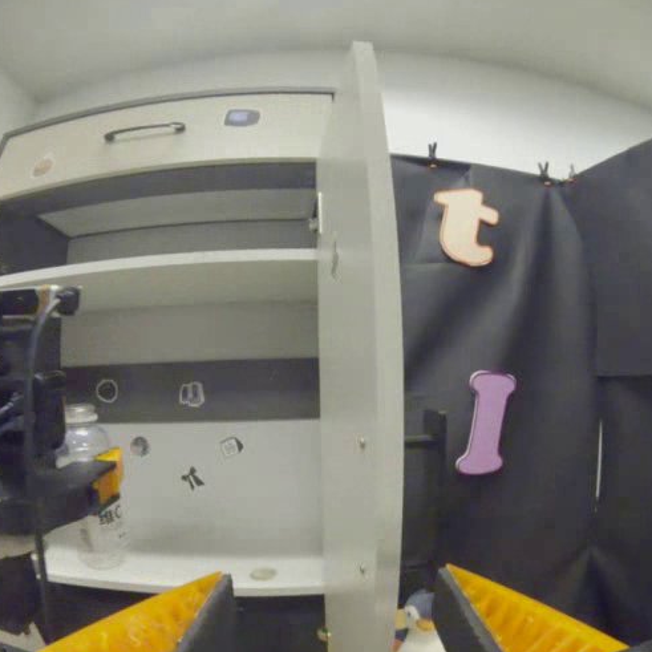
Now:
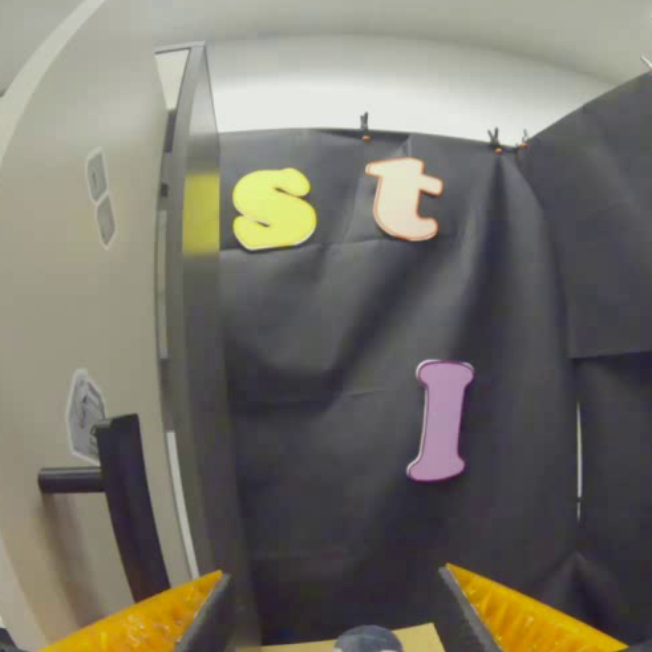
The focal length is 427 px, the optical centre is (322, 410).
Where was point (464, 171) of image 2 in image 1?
[517, 202]
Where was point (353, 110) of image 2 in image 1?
[423, 139]
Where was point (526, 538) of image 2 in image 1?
[550, 529]
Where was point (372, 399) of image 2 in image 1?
[430, 401]
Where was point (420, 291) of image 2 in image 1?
[475, 310]
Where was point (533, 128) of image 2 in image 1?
[579, 164]
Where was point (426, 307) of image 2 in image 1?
[480, 324]
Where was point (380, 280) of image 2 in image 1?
[442, 299]
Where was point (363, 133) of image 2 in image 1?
[430, 161]
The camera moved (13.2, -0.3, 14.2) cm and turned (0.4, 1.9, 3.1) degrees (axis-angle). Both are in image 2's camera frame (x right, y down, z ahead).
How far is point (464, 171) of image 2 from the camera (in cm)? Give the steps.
In image 1: (517, 202)
Lens distortion: too large to triangulate
Depth ≈ 91.2 cm
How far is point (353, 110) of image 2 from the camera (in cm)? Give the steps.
In image 1: (423, 139)
Lens distortion: too large to triangulate
Depth ≈ 89.6 cm
